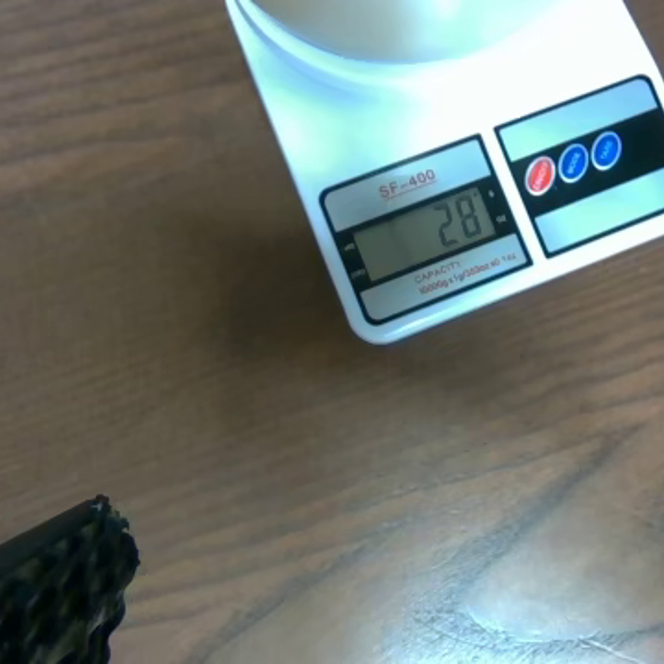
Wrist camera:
To slide the display at (441, 227) to the nearest side edge of the photo, which way should it move, right or left? right
To slide the scale at (495, 165) to the horizontal centre of the photo, which way should it move, right or left? left
Were the scale at (495, 165) exchanged with an item placed at the very middle of the picture, in which direction, left or right, would the scale at (495, 165) be carried? left
